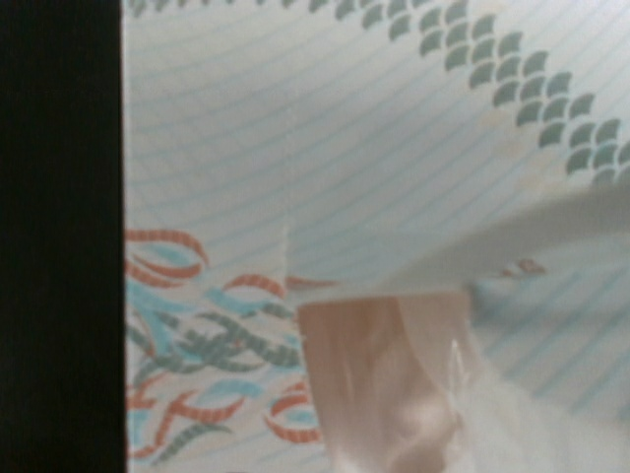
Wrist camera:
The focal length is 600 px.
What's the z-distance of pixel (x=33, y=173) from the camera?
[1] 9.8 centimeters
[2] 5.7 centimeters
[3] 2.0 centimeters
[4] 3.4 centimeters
1
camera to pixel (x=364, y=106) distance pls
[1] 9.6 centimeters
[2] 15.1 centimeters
1
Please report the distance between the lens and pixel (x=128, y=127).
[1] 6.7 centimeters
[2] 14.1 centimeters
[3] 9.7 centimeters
3
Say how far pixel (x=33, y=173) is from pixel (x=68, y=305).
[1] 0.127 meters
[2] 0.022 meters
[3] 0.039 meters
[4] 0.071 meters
2
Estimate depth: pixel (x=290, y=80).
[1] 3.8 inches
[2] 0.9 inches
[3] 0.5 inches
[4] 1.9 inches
1
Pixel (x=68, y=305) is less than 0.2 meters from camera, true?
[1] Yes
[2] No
1
